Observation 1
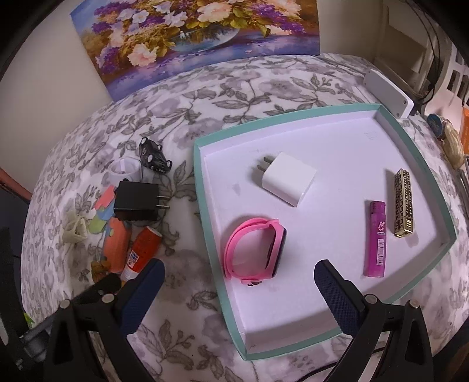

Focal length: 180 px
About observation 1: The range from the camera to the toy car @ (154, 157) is 201mm.
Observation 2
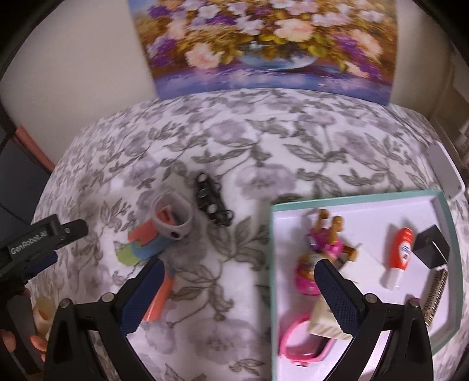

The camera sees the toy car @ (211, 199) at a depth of 192mm.
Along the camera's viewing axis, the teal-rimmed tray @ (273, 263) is 156mm out.
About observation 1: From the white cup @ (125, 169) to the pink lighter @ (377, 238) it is 330mm.
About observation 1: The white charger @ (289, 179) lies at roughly 161mm from the camera.
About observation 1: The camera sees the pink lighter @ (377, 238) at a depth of 139mm.
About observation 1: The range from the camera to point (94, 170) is 272mm.
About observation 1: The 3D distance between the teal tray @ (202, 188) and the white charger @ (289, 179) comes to 85mm.
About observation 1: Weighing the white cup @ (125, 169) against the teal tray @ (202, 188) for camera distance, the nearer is the teal tray.
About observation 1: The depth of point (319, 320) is 133mm.
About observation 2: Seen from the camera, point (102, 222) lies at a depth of 245mm.
